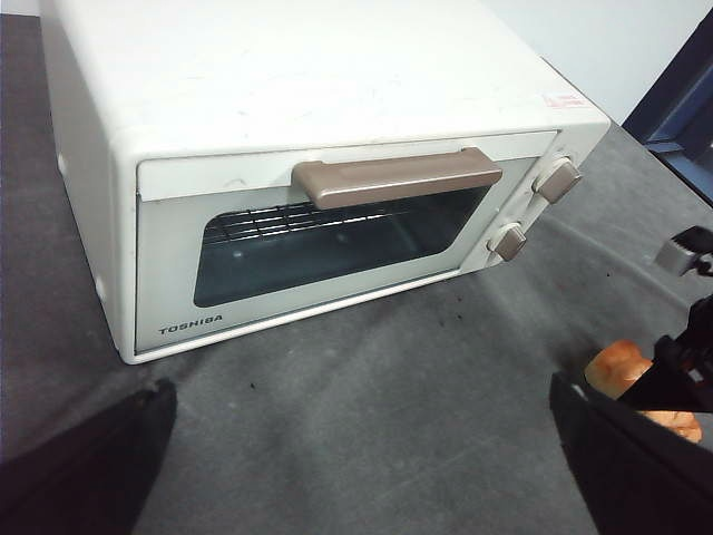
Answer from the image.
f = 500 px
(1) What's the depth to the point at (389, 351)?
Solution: 17.3 inches.
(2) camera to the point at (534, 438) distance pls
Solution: 17.0 inches.
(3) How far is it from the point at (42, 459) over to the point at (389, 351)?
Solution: 14.4 inches.
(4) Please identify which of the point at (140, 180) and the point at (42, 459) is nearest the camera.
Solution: The point at (42, 459).
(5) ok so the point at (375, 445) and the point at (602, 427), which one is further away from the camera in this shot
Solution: The point at (375, 445).
